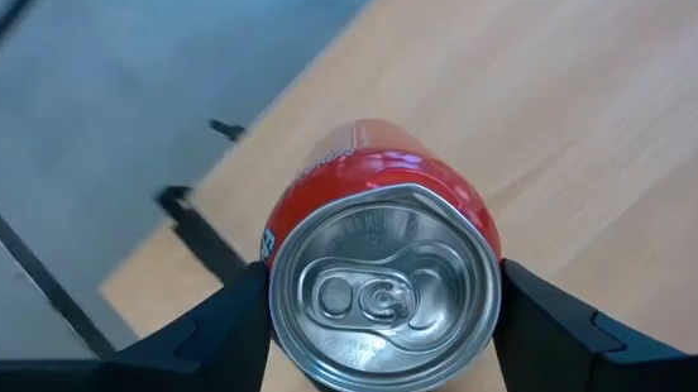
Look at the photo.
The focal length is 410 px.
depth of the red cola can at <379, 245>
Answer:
Approximately 3.7 in
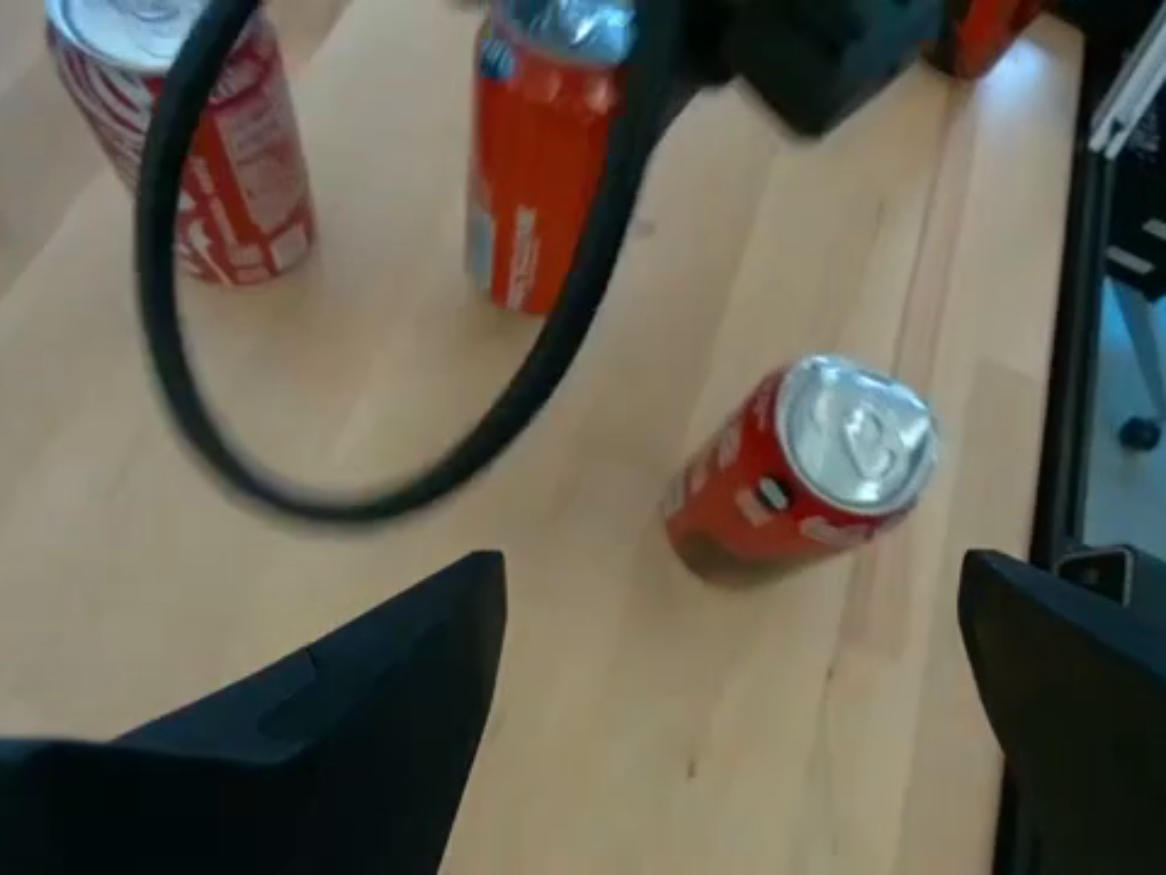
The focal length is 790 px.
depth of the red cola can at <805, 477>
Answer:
Approximately 9.6 in
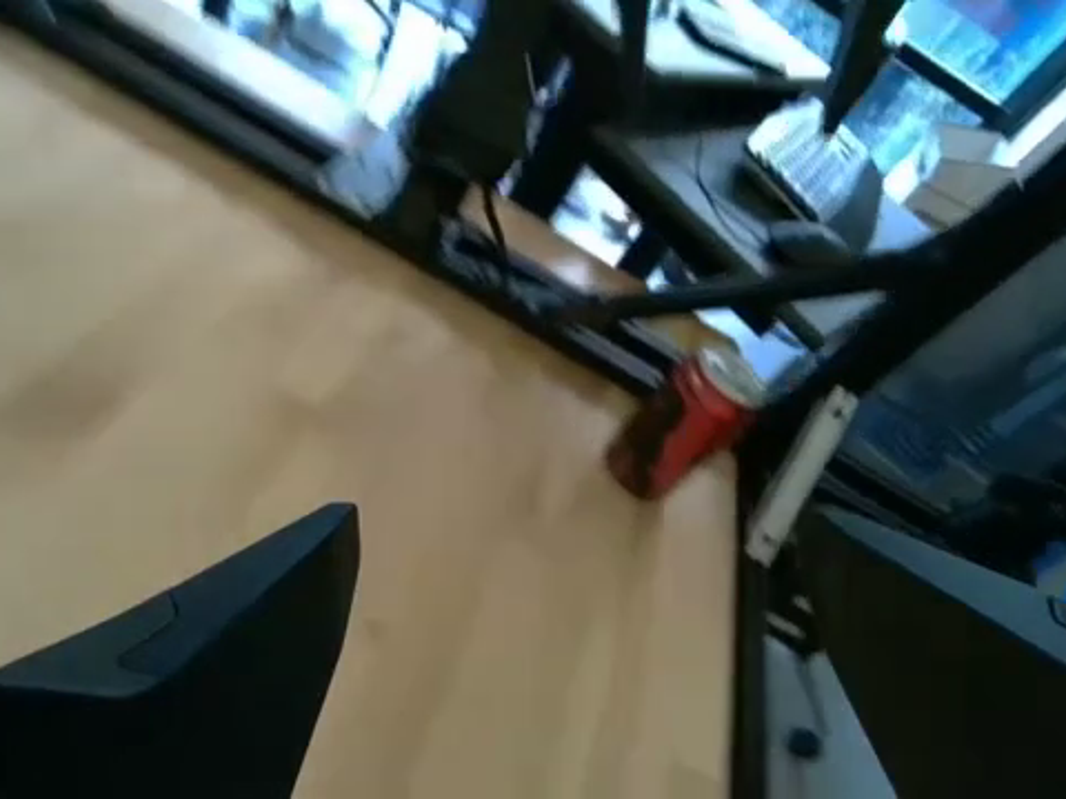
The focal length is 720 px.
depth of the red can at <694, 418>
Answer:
Approximately 19.6 in
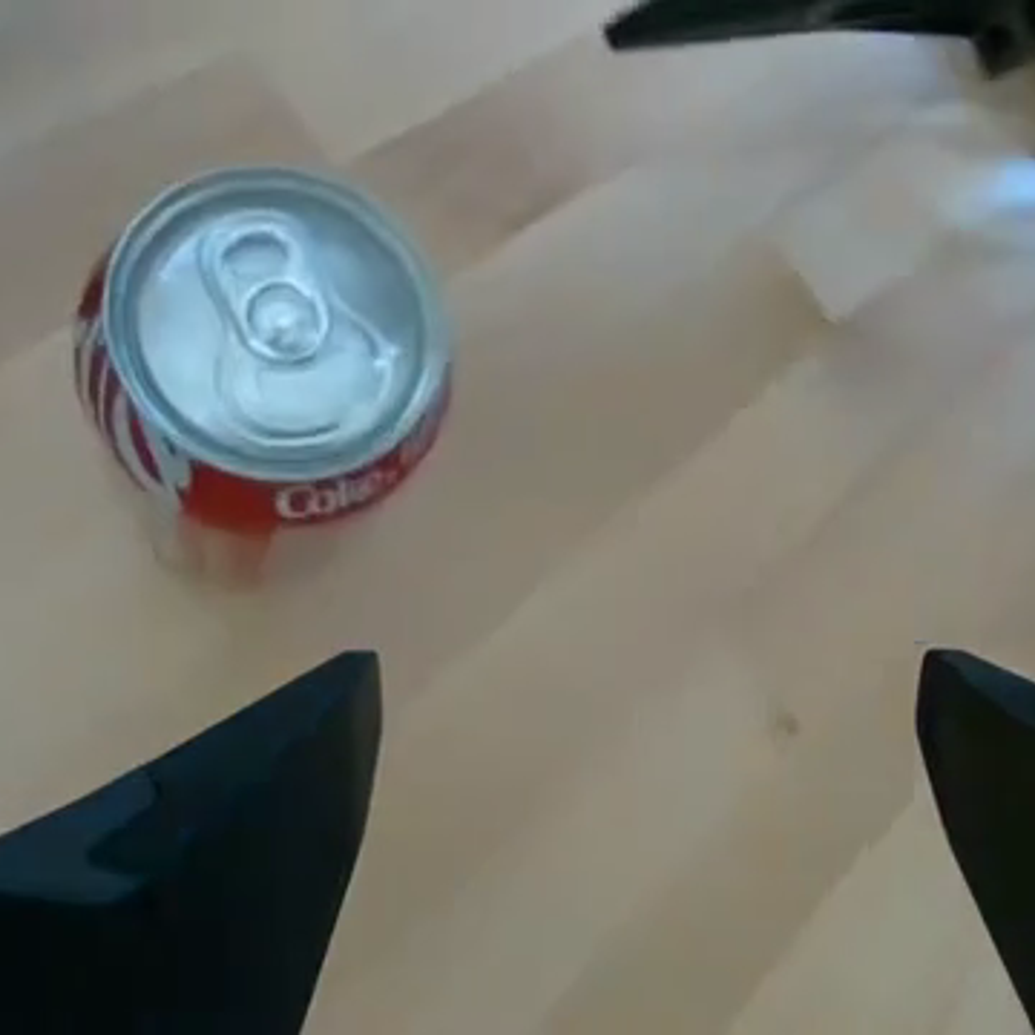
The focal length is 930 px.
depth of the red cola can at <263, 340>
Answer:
Approximately 6.0 in
